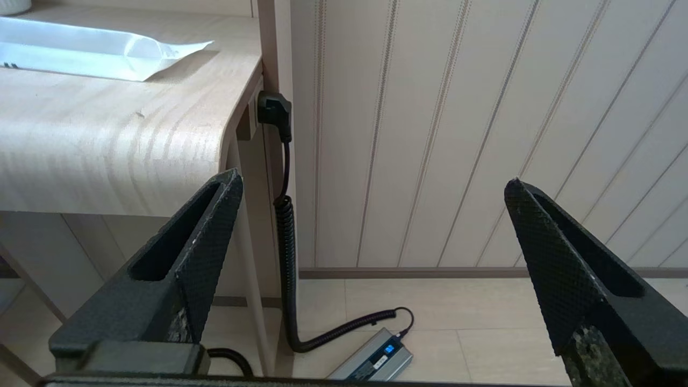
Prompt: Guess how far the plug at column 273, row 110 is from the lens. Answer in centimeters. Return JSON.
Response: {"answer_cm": 38.3}

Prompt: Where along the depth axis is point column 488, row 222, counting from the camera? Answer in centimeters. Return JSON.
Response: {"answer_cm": 88.9}

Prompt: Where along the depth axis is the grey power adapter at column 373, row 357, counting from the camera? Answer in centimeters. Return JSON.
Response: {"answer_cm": 82.1}

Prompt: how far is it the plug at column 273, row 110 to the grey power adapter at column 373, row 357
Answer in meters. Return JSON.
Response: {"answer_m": 0.673}

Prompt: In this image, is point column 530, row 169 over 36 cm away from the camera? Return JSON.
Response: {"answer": true}

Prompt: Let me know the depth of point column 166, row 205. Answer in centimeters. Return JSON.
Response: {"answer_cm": 27.6}

